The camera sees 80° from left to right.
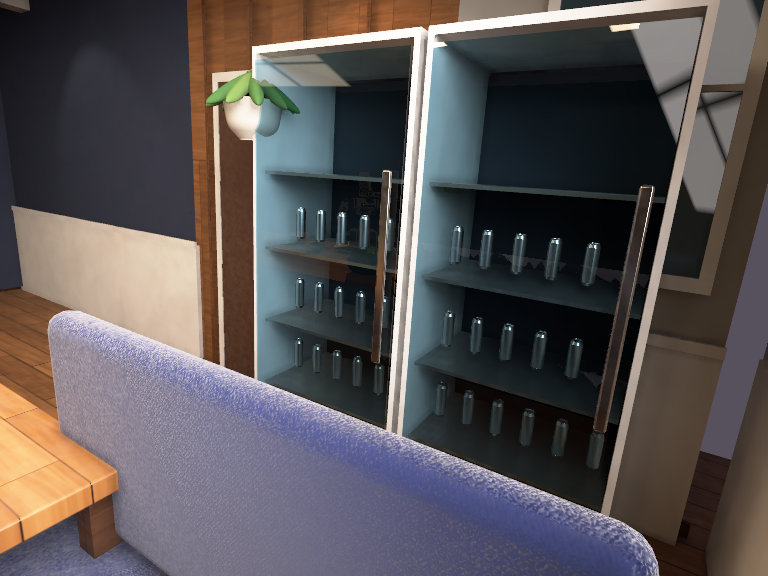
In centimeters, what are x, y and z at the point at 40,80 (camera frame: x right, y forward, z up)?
(-331.1, 437.6, 200.0)

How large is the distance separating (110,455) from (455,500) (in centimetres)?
92.3

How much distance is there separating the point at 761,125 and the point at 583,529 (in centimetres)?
189.6

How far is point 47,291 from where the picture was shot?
501.4 centimetres

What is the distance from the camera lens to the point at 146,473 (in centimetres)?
103.8

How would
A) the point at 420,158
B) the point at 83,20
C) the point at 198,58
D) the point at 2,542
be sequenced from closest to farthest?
the point at 2,542 → the point at 420,158 → the point at 198,58 → the point at 83,20

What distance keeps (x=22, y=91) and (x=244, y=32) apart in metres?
3.218

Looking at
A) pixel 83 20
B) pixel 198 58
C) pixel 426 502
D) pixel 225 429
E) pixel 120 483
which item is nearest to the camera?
pixel 426 502

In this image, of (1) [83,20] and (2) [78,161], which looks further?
(2) [78,161]

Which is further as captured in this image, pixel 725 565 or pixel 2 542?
pixel 725 565

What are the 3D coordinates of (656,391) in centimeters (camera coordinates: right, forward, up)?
(121.7, 202.7, -46.2)

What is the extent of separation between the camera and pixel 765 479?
149.1 centimetres

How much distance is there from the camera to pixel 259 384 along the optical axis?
868 millimetres

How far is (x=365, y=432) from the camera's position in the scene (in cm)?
73.0

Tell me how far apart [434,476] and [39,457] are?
3.507 feet

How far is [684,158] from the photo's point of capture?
50.77 inches

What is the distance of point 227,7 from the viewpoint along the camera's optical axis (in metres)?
2.992

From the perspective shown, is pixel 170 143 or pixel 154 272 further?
pixel 154 272

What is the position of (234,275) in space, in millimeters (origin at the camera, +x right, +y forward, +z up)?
(-1107, 3363, 93)

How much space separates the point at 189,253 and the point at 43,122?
8.014 feet

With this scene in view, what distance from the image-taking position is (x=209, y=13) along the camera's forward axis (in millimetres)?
3085

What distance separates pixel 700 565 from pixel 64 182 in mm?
5651

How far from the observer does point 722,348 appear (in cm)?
185.9
